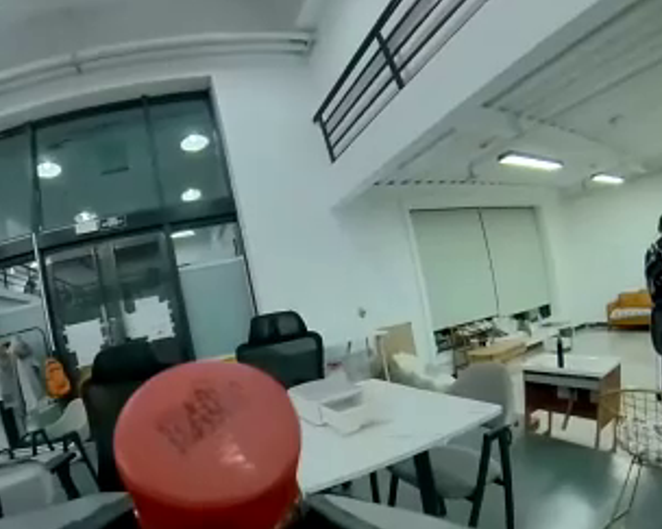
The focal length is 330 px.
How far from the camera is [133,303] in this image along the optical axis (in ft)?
10.821

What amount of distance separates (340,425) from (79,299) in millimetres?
3585

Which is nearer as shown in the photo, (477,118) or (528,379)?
(528,379)

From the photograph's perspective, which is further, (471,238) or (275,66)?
(471,238)

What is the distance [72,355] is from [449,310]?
16.955ft

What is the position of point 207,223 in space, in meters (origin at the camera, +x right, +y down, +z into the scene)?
(-1.476, -0.550, 3.896)

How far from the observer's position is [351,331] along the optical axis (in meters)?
4.099

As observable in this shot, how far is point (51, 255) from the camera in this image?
9.718ft

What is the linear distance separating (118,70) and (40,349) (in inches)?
142.31

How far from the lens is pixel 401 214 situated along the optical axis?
4813 mm

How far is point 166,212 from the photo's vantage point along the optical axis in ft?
11.940

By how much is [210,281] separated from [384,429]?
130.43 inches

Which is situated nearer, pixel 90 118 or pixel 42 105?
pixel 42 105

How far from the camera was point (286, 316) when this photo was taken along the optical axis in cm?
184.9

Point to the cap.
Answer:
[205,451]

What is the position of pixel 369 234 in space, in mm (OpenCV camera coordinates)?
(501, -400, 4504)

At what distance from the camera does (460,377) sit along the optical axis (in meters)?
1.419

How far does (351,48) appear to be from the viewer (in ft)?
12.099
